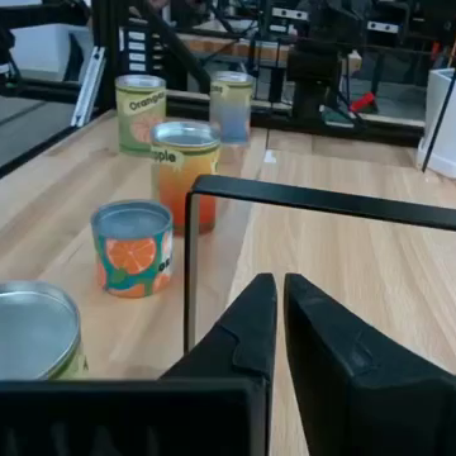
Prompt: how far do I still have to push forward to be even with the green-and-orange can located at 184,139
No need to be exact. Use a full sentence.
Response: Depth-wise, along the approach, the green-and-orange can located at 184,139 lies in front of the fingers by 28 centimetres.

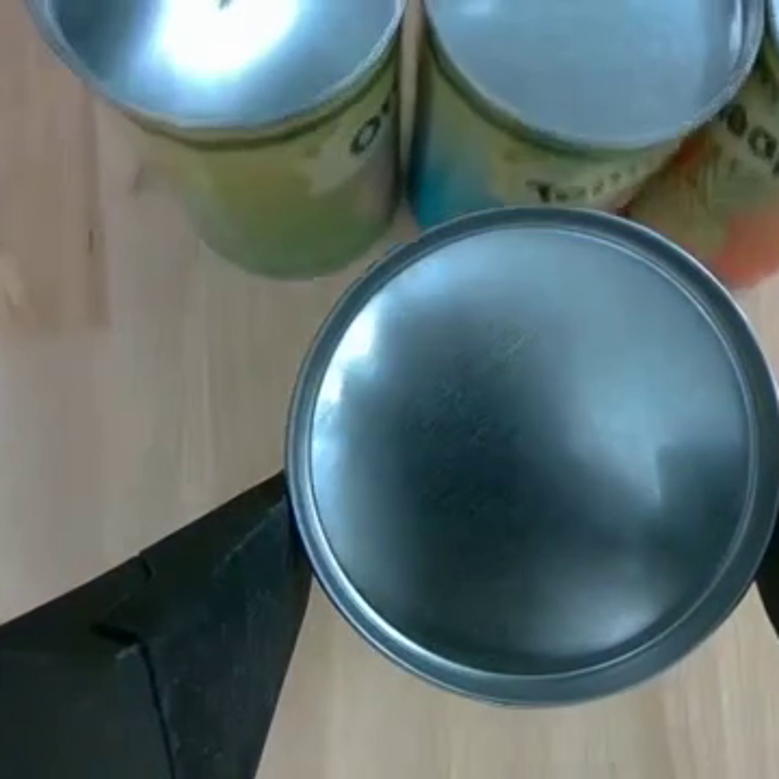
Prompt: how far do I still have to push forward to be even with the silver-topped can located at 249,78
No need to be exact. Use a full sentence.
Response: Depth-wise, along the approach, the silver-topped can located at 249,78 lies in front of the fingers by 4 centimetres.

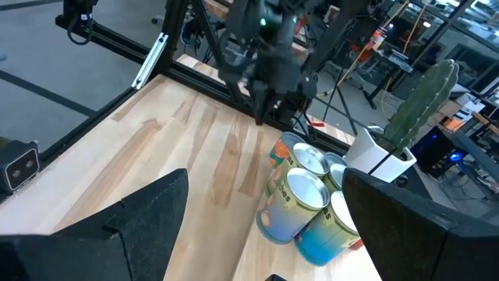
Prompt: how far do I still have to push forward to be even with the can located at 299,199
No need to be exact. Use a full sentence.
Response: Depth-wise, along the approach, the can located at 299,199 lies in front of the fingers by 19 centimetres.

